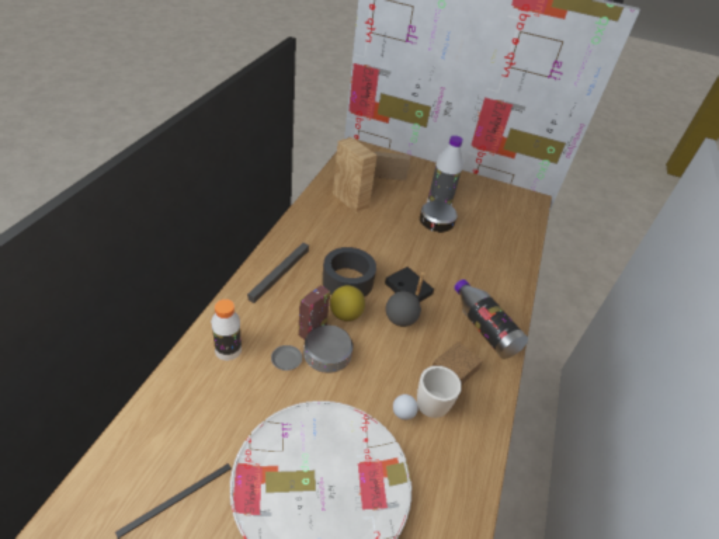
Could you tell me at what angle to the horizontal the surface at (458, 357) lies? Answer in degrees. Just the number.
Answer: 0
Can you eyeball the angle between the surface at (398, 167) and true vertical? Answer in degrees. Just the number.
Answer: 0
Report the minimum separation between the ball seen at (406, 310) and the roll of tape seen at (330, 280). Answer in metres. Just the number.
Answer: 0.054
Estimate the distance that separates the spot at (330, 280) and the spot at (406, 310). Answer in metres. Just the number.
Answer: 0.163
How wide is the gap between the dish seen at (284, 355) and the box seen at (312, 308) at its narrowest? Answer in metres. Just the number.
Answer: 0.026
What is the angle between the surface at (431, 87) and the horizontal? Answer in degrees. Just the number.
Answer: 90
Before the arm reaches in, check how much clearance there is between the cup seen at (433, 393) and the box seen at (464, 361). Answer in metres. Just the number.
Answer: 0.017
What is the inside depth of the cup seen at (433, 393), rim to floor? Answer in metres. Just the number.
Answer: 0.058
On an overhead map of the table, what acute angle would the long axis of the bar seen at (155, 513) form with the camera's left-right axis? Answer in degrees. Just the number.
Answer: 38
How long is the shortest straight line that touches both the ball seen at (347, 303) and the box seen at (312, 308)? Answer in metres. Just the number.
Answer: 0.015
